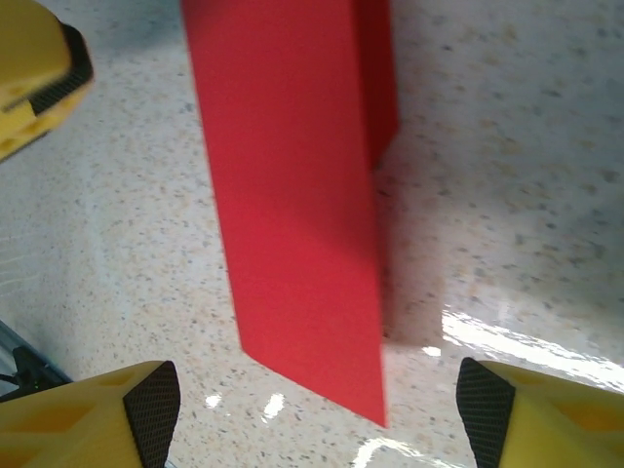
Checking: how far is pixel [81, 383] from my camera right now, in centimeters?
7.6 cm

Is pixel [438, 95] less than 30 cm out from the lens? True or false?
true

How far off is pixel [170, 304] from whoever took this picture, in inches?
9.3 in

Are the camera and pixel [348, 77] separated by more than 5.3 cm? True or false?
true

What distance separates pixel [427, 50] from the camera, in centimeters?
11.5 cm

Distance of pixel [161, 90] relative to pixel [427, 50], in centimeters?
13.9 cm

